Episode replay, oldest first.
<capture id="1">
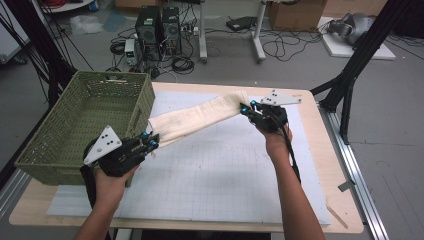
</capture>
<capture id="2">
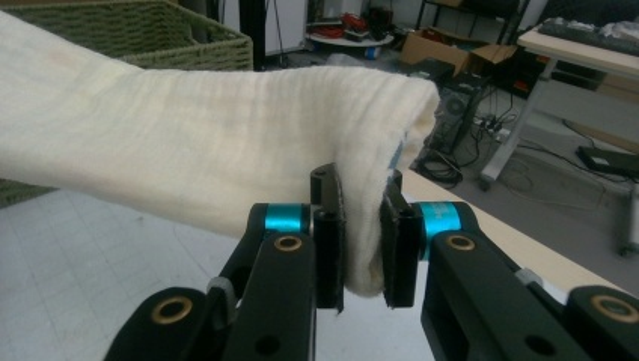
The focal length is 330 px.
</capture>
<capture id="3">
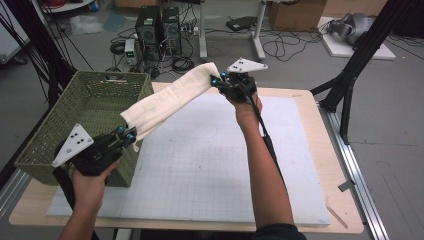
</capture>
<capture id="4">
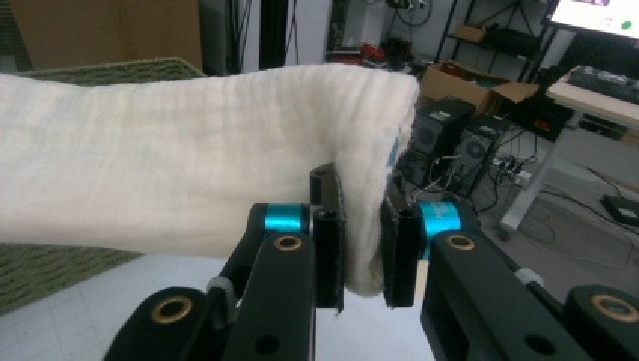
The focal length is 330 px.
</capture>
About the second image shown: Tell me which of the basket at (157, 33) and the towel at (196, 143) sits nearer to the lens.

The towel.

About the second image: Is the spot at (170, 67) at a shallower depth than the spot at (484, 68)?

Yep.

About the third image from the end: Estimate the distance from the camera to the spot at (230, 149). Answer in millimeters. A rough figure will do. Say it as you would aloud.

One hundred thirty-six millimetres.

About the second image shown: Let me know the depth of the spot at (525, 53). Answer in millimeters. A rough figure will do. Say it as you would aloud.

Two thousand three hundred fifteen millimetres.

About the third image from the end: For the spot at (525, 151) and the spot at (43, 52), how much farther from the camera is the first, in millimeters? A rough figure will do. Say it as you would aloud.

One thousand six hundred sixty-eight millimetres.

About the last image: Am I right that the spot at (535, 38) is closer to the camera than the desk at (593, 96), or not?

Nope.

